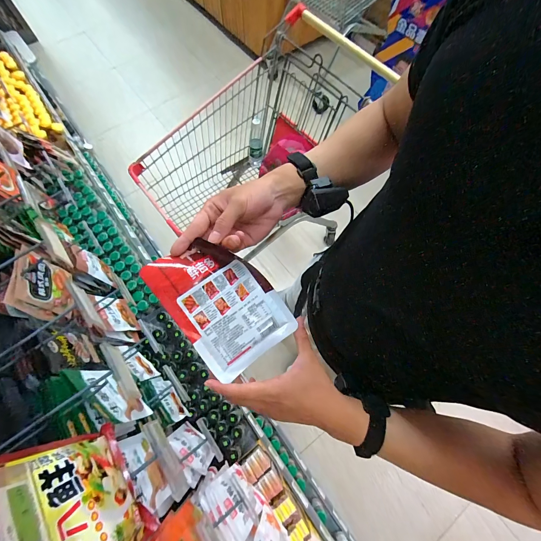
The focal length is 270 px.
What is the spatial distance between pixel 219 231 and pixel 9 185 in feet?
2.487

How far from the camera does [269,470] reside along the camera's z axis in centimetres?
78.4

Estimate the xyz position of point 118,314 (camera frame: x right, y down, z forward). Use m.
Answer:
(-0.451, 0.132, 0.807)

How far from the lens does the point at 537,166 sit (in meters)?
0.343

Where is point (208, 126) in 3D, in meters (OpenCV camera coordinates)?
(-0.229, -0.524, 1.007)

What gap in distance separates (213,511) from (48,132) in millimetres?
1598

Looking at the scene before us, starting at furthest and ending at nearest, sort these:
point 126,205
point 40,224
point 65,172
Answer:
point 126,205, point 65,172, point 40,224

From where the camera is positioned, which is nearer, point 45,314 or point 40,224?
point 40,224

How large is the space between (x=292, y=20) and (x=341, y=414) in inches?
45.11

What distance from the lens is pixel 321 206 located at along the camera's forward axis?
364 mm

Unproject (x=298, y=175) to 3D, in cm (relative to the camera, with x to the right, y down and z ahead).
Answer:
(3.9, -13.4, 38.8)

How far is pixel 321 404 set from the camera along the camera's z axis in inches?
13.56

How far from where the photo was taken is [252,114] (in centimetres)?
108.3

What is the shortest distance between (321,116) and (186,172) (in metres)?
0.543

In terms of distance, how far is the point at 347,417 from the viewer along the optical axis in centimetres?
34.2

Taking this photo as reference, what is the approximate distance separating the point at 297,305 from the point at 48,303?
549 millimetres

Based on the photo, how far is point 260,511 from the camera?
65.7 cm

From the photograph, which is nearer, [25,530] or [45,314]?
[25,530]

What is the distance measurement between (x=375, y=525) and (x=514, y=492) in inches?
47.33

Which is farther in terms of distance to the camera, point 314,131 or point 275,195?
point 314,131

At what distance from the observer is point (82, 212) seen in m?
1.095

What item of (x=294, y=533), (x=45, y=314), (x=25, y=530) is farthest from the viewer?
(x=294, y=533)

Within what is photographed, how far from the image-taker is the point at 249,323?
354 mm
